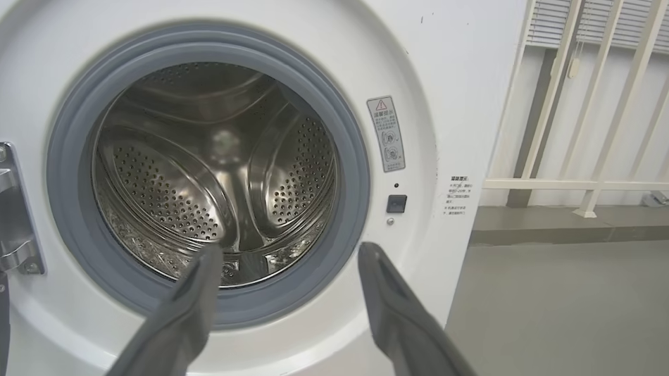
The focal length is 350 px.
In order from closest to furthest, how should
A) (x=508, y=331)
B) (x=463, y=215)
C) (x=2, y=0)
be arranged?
(x=2, y=0) → (x=463, y=215) → (x=508, y=331)

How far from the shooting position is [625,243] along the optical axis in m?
1.77

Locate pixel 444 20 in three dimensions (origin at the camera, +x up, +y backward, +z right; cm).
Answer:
(16.9, -37.7, 11.0)

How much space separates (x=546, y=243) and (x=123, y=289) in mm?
1820

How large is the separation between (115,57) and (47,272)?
0.29 meters

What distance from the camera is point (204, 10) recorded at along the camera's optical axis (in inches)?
13.78

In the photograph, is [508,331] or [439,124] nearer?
[439,124]

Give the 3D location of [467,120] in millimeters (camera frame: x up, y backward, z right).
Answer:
(75, -416, 149)

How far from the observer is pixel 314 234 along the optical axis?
483mm

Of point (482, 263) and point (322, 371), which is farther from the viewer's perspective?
point (482, 263)

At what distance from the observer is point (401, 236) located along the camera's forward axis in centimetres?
47.0

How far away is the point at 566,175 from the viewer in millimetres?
1718

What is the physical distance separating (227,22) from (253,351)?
17.32 inches

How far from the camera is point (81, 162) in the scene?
38.1 centimetres

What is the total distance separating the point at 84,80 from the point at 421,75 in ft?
1.20

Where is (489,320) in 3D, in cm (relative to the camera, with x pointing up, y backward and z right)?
(-42.2, -111.3, 49.3)

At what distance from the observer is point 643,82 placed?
1.64 meters

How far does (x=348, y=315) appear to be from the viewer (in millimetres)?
493

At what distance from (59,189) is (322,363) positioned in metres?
0.44

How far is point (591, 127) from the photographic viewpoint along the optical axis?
5.501ft

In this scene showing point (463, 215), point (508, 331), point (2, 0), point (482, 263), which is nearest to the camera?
point (2, 0)

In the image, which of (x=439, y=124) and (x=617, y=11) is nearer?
(x=439, y=124)

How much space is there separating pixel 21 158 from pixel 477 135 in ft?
1.71
